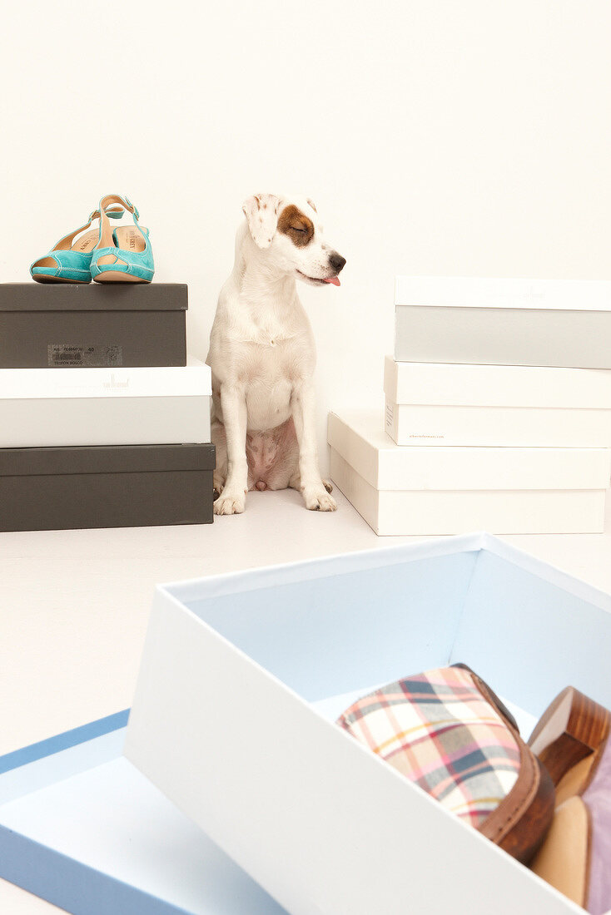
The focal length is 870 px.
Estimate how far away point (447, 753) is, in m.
0.482
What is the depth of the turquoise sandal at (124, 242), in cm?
171.8
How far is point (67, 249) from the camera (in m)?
1.698
